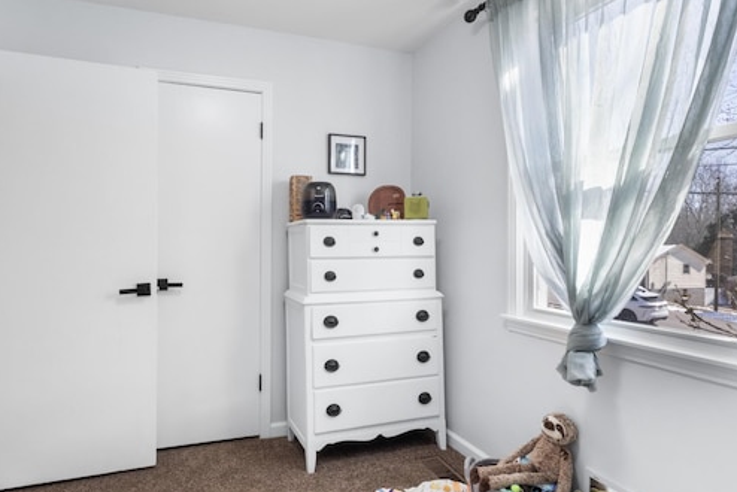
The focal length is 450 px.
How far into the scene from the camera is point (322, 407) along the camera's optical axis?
92.1 inches

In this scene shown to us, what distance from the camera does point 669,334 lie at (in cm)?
162

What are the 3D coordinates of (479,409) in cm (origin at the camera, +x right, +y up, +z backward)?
(57, -85, -247)

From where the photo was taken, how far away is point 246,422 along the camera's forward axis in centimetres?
267

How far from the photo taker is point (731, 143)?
146 cm

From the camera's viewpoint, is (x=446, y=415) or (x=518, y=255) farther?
(x=446, y=415)

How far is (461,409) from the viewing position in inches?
102

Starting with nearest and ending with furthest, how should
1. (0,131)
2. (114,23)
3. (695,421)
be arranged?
(695,421), (0,131), (114,23)

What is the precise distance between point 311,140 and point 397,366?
1.44 meters

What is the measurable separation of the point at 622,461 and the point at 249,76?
8.45 feet

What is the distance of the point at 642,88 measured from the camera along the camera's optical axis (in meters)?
1.53

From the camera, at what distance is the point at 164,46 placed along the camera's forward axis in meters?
2.45

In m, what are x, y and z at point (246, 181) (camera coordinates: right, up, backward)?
(-0.73, 0.39, -2.64)

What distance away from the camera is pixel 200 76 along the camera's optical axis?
8.23 ft

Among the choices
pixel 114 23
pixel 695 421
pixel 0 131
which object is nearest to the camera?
pixel 695 421

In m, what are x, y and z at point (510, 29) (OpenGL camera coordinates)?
(0.63, 0.98, -2.09)

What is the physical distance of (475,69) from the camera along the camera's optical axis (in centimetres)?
246

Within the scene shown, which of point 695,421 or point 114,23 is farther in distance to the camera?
point 114,23

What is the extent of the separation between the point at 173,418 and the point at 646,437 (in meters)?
2.23

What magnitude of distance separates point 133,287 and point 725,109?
2483mm

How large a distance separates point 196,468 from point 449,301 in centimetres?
164

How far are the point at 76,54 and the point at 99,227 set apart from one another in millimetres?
969
